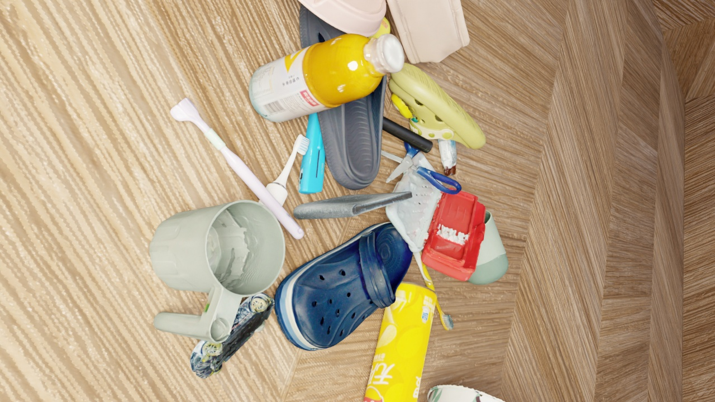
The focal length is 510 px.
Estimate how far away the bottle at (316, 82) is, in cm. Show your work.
Endpoints: (250, 101), (403, 50)
Physical span ≈ 17.0 cm
Apparent span = √((403 − 250)² + (101 − 50)²) = 161 px
Distance = focal length × physical span / apparent span = 510 × 17.0 / 161 = 53.9 cm
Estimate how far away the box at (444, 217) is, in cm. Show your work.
Endpoints: (422, 153), (422, 277)
Physical span ≈ 18.2 cm
Apparent span = 277 − 153 = 124 px
Distance = focal length × physical span / apparent span = 510 × 18.2 / 124 = 74.9 cm
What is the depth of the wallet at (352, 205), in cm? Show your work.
Endpoints: (295, 208), (411, 197)
Physical span ≈ 14.3 cm
Apparent span = √((411 − 295)² + (208 − 197)²) = 117 px
Distance = focal length × physical span / apparent span = 510 × 14.3 / 117 = 62.3 cm
